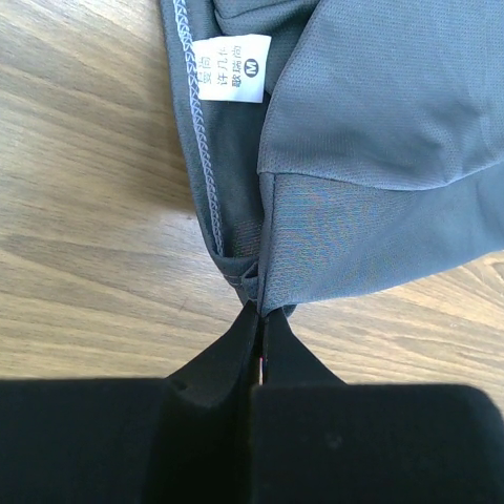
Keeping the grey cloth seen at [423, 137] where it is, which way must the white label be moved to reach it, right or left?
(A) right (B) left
(A) right
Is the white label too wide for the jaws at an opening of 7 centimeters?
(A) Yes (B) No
(B) No
